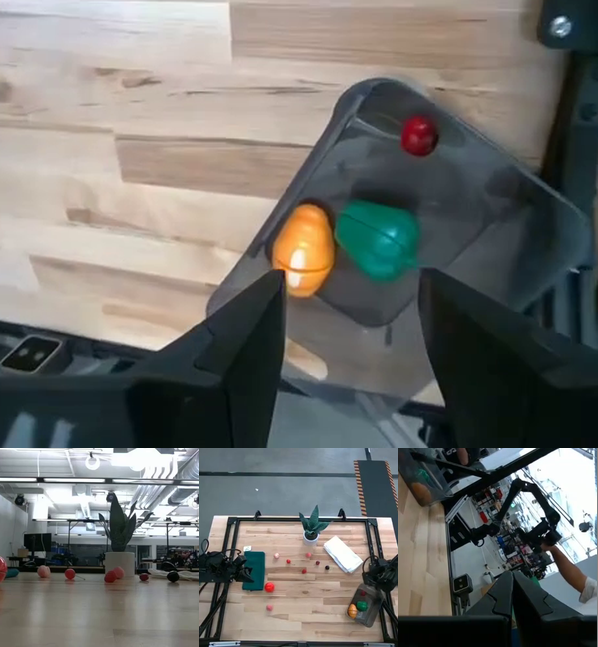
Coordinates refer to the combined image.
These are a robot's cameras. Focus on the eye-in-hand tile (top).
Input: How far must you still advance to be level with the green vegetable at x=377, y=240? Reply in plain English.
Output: For the fingertips to be even with the green vegetable at x=377, y=240, the arm must advance 14.6 cm.
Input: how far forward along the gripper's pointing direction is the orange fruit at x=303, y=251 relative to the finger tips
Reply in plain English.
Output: Along the tool axis, the orange fruit at x=303, y=251 sits beyond the tool tip by 16.9 cm.
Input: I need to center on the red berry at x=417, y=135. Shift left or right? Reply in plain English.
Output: To reach the red berry at x=417, y=135, the hand has to go right.
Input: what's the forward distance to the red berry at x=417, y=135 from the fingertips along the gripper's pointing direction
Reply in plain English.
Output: Ignoring sideways offset, the red berry at x=417, y=135 is ahead of the fingertips along the gripper's pointing direction by 15.7 cm.
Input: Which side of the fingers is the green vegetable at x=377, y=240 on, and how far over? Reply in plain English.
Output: Centering the tool tip on the green vegetable at x=377, y=240 calls for a sideways translation of 2.7 cm right.
